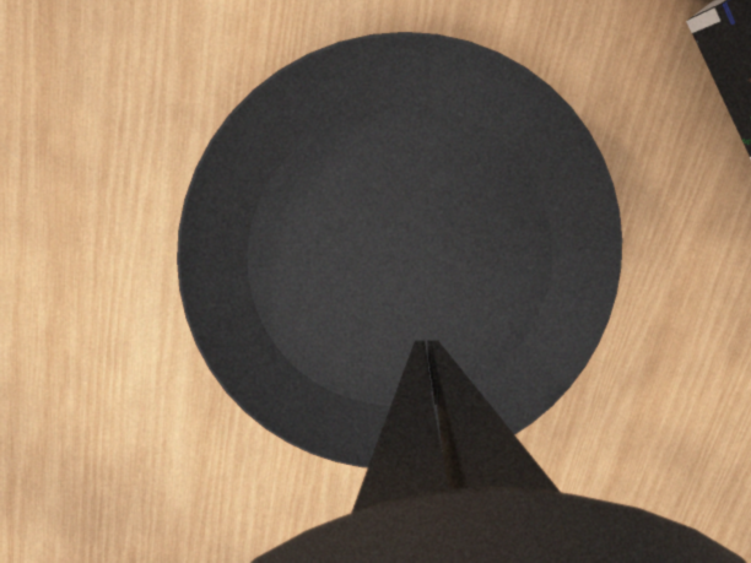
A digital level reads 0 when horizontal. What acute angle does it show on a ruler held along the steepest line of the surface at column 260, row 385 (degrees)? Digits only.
40
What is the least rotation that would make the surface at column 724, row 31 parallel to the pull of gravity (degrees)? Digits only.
0
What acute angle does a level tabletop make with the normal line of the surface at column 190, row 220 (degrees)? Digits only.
44
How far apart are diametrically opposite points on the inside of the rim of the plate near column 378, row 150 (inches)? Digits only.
7
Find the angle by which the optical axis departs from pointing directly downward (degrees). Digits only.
15
